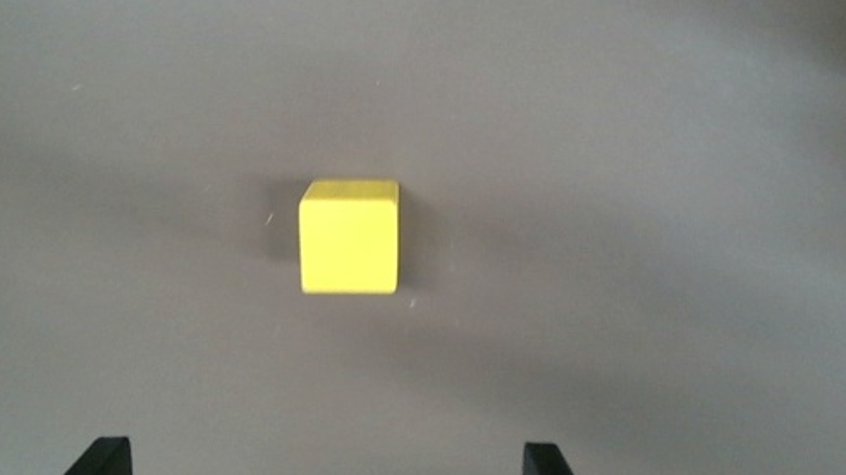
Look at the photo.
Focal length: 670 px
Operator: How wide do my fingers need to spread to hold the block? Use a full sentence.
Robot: The span of the block from edge to edge is 4.9 cm.
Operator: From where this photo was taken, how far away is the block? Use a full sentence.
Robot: From where the picture was taken, the block is about 33.2 cm away.
